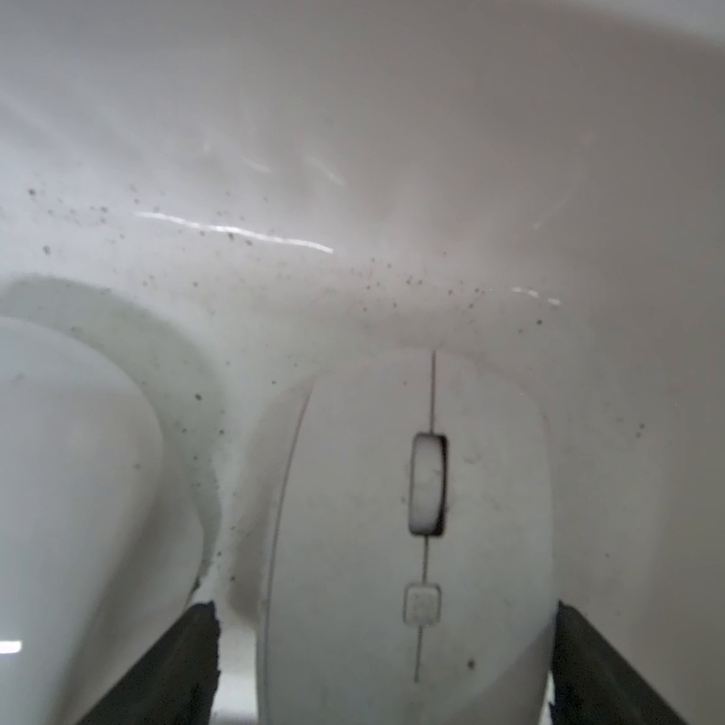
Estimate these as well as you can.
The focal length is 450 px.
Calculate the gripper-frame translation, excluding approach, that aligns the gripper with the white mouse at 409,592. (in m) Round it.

right by 0.00 and up by 0.02

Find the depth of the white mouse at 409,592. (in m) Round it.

0.08

